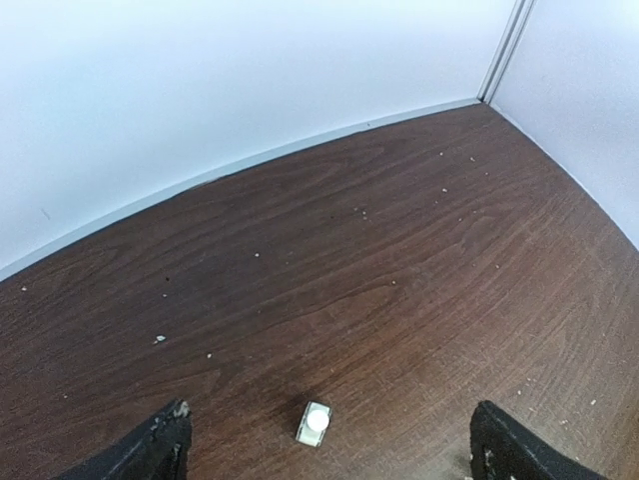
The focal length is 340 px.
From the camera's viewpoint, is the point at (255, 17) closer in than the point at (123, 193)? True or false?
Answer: True
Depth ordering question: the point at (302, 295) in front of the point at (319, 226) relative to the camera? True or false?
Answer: True
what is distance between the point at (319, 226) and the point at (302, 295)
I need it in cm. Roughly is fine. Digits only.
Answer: 9
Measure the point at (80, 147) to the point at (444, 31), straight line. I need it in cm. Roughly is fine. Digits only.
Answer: 58
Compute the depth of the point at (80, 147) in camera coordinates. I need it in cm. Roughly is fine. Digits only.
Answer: 30
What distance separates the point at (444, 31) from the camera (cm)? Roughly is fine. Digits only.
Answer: 48
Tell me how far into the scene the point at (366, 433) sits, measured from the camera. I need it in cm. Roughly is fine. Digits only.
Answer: 27
